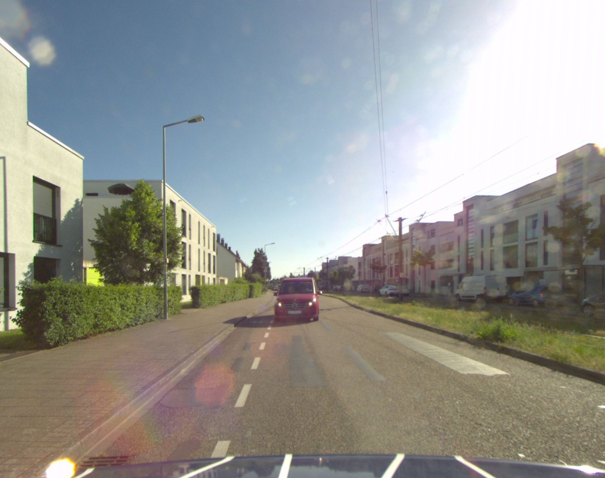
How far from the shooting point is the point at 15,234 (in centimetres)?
1067

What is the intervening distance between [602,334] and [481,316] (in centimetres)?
571

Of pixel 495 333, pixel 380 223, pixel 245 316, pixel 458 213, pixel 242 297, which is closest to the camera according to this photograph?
pixel 495 333

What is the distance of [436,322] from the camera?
439 inches

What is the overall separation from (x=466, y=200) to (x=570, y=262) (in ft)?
59.2

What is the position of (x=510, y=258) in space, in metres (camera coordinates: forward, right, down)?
(39.00, 23.73, 2.49)

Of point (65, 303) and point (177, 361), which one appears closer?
point (177, 361)

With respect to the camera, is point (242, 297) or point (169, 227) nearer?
point (169, 227)

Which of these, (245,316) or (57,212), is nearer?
(57,212)

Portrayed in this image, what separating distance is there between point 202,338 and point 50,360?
402cm

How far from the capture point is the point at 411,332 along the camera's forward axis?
10.5 meters

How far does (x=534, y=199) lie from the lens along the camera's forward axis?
127 ft

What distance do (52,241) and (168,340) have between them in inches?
291

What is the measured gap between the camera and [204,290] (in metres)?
21.0

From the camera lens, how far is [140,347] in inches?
318

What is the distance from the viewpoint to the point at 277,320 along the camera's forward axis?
13758mm

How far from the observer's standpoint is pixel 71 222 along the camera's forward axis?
13586 millimetres

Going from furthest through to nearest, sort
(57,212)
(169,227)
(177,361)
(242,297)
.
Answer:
(242,297), (169,227), (57,212), (177,361)

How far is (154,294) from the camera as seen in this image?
12.7 metres

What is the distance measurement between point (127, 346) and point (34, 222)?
7251 mm

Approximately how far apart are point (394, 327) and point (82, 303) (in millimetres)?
9882

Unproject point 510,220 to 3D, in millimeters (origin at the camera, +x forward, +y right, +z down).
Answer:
(38586, 23040, -1777)

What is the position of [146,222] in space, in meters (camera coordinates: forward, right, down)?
(14.78, -7.00, -0.66)
